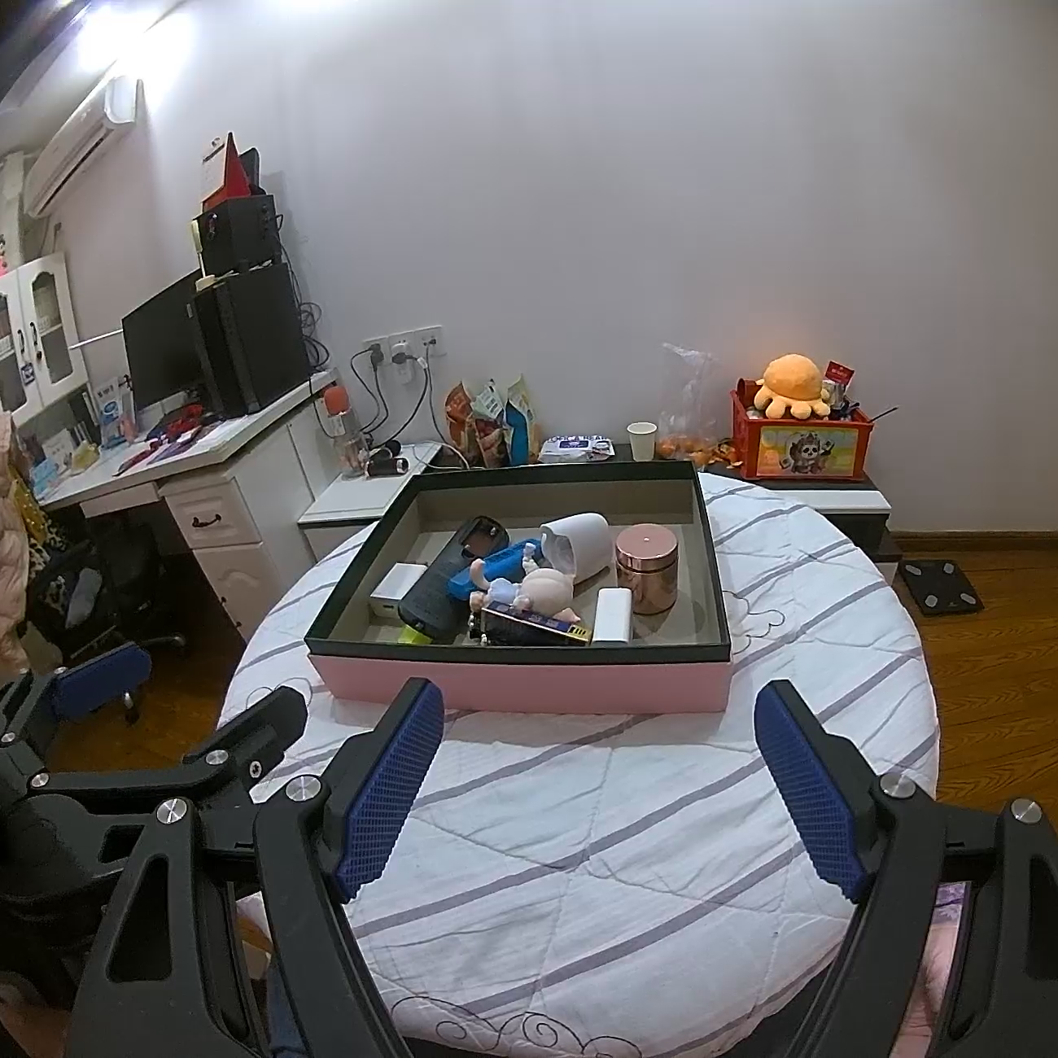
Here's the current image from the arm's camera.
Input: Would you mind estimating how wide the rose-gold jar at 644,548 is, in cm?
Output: It measures about 4.4 centimeters.
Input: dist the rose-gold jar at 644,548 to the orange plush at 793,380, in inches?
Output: Around 36.2 inches.
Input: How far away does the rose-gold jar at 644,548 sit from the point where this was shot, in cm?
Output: 35.8 centimeters or so.
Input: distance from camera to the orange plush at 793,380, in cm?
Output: It's roughly 106.3 centimeters from the lens.
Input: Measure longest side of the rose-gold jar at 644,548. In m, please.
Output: 0.068 meters end to end.
